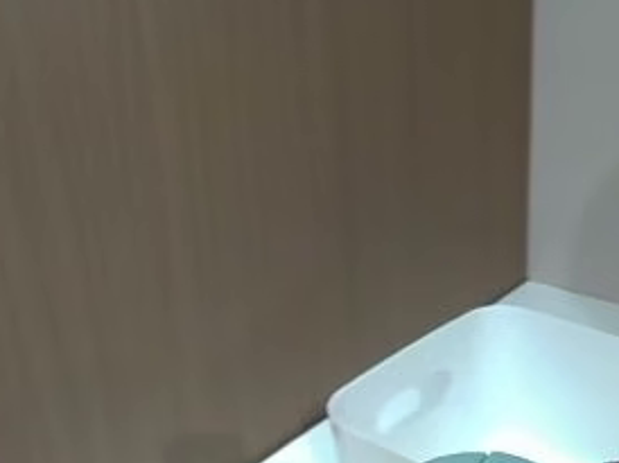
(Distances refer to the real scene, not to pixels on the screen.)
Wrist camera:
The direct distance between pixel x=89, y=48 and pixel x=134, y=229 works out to 115 mm.
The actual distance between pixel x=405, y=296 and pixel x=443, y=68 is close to 206 mm.
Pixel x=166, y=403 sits 624 mm from the camera.
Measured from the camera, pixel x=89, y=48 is 523 mm away.
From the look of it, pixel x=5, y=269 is 517 mm from the camera.
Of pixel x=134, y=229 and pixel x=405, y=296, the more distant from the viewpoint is pixel x=405, y=296.
